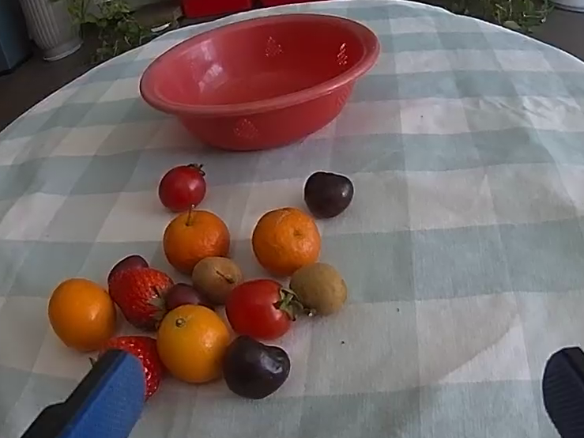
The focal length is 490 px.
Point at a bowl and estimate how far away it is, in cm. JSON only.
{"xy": [259, 84], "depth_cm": 44.7}
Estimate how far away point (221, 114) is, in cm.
30.3
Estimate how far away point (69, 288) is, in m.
0.231
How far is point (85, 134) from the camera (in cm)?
42.3
